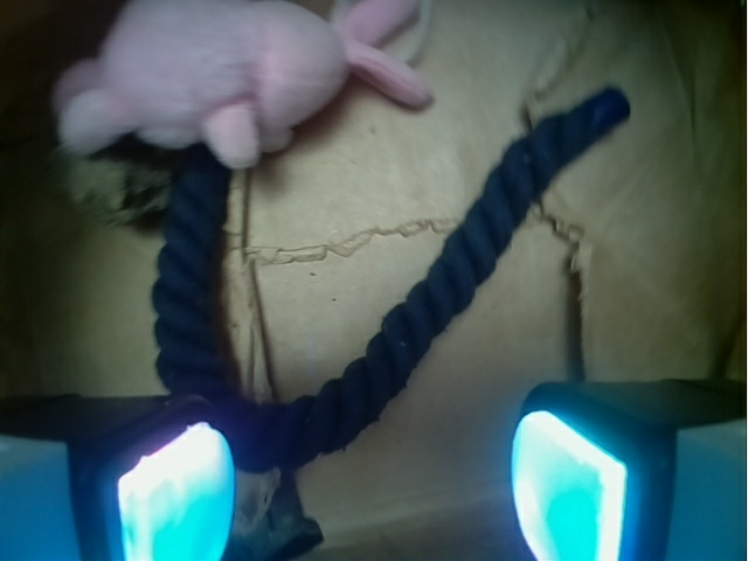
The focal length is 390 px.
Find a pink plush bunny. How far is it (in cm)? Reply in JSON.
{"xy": [210, 71], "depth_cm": 8.6}
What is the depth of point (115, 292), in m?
0.13
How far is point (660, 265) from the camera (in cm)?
12.0
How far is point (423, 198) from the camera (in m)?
0.12
